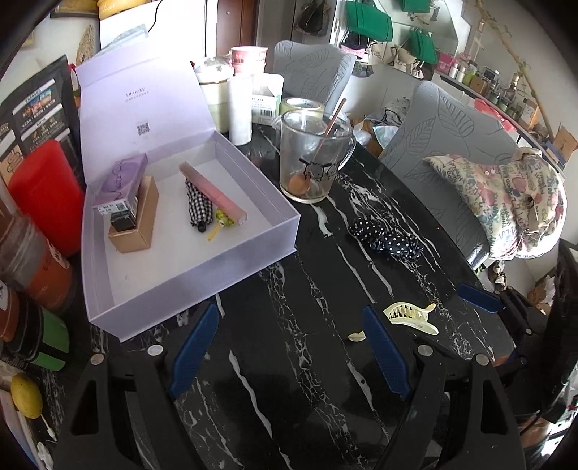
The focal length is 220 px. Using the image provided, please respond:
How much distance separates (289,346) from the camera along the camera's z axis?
7.51 inches

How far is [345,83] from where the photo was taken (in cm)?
48.6

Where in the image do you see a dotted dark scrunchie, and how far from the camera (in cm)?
(387, 240), 25.1 cm

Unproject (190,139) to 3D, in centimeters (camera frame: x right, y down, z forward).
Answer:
(-14.8, -16.0, 28.6)

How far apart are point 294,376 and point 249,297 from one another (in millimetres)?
89

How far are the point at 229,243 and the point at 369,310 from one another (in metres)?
0.184

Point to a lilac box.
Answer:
[188, 231]

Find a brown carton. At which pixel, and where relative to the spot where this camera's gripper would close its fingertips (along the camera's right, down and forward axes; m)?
(137,236), offset (-0.168, -0.044, 0.076)

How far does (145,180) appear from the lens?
0.245 m

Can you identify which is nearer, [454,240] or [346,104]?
[454,240]

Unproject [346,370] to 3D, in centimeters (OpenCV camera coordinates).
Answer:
(5.5, 11.8, 18.1)

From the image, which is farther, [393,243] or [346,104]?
[346,104]

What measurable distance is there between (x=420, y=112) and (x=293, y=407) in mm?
656

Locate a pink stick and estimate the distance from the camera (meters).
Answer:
(213, 192), 0.237 meters

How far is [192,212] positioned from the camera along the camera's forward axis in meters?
0.248

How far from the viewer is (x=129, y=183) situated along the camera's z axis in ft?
0.622

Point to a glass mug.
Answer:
(314,156)

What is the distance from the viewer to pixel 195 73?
28.6 cm

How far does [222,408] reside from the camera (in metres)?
0.149

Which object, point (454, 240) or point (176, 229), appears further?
point (454, 240)

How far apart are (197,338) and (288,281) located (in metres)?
0.151

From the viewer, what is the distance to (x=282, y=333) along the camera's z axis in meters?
0.198
